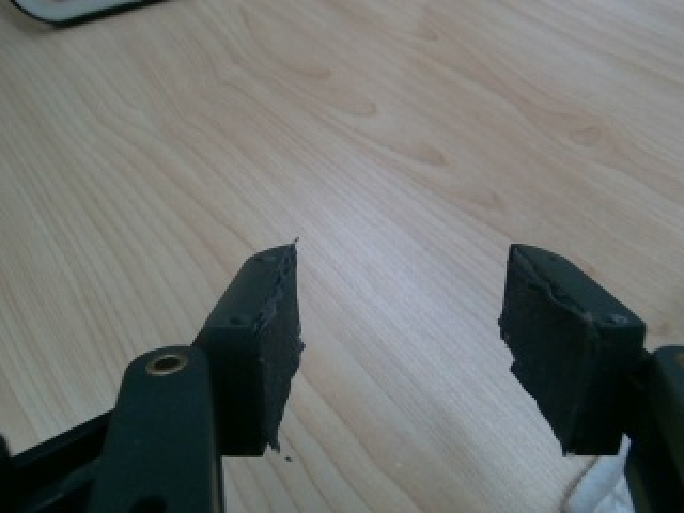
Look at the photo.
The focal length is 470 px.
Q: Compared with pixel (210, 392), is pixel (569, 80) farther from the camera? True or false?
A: true
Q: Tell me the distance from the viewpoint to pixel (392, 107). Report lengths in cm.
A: 24.3 cm or so.
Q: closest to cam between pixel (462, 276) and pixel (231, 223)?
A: Pixel (462, 276) is closest.
